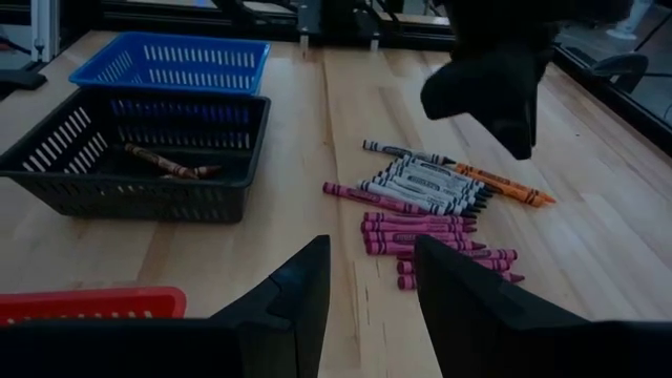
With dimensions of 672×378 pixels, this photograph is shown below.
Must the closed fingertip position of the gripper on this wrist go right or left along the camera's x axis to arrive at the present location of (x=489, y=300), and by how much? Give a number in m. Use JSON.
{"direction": "right", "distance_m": 0.018}

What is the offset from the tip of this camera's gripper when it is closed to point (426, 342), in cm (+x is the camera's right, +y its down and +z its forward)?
(4.2, 7.3, 9.4)

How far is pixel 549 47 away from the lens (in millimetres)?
259

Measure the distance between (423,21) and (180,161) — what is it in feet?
1.67

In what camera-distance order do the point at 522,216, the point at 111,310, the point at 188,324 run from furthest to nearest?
the point at 522,216 → the point at 111,310 → the point at 188,324

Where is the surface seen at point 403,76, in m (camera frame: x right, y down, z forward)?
(0.089, -0.158, 0.471)

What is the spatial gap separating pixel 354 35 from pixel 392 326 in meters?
0.44

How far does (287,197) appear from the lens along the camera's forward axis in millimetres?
280

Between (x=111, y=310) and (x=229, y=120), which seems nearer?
(x=111, y=310)

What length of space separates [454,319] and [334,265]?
165mm

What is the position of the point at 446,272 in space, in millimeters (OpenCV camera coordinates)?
(25, 19, 79)

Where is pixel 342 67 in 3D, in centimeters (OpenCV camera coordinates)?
(0.5, -16.9, 47.1)

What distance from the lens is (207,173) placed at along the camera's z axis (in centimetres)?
28.3

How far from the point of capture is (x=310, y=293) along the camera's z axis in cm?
7.1

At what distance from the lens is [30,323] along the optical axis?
0.118 feet

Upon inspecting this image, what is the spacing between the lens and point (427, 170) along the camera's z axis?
1.027 feet

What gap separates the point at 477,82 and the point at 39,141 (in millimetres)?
288

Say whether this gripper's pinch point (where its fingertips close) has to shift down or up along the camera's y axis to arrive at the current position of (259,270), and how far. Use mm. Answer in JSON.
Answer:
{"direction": "down", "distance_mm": 35}

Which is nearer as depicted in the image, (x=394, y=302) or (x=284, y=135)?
(x=394, y=302)

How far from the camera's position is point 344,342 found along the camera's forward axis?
199mm

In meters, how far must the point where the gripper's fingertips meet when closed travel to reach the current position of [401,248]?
0.14

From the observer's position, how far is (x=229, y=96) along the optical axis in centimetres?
28.1

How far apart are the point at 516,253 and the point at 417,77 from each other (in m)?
0.30

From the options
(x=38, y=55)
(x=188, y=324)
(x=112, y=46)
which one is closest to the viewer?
(x=188, y=324)

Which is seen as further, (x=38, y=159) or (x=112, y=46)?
(x=112, y=46)

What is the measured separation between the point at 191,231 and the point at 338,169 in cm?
13.5

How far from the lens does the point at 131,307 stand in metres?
0.15
